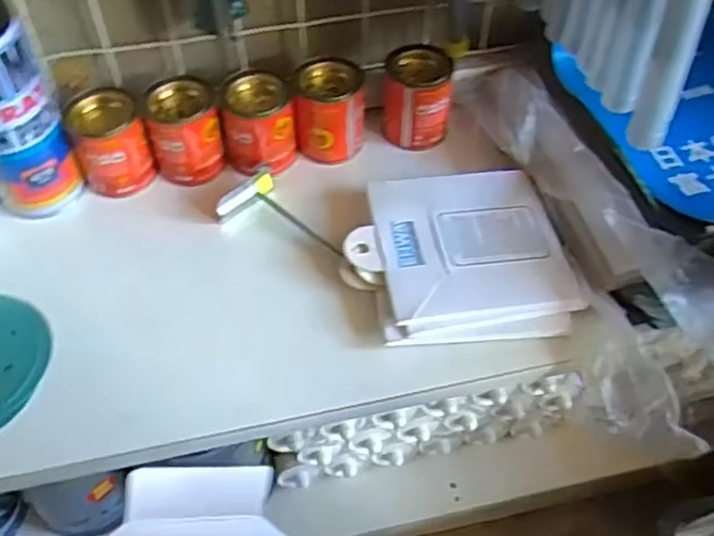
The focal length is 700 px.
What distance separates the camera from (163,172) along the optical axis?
1.867 ft

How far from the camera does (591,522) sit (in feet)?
2.456

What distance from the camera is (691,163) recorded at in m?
0.512

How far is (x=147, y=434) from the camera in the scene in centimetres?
46.1

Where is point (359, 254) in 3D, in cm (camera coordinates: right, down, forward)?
(0.2, -0.9, 49.7)

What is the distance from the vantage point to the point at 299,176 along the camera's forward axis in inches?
22.70

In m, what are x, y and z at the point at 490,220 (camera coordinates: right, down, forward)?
(0.098, -0.035, 0.518)

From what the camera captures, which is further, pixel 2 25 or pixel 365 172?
pixel 365 172

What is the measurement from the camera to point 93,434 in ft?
1.500

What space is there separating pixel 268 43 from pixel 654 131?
336mm

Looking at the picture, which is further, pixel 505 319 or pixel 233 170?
pixel 233 170

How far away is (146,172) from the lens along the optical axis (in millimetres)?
564

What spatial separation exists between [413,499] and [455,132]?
37.1cm

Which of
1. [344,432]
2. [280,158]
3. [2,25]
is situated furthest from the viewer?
[344,432]

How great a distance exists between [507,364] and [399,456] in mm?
287

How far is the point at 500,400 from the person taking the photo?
0.664m

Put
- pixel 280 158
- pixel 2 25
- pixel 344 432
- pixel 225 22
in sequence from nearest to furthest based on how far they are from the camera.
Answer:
pixel 2 25, pixel 225 22, pixel 280 158, pixel 344 432

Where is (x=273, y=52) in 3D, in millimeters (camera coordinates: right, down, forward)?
(-73, -188, 613)

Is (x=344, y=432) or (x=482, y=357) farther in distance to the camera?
(x=344, y=432)

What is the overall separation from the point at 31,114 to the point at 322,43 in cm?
23.9

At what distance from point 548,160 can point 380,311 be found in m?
0.183

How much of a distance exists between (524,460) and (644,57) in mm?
451

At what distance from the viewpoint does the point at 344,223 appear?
53.1 cm
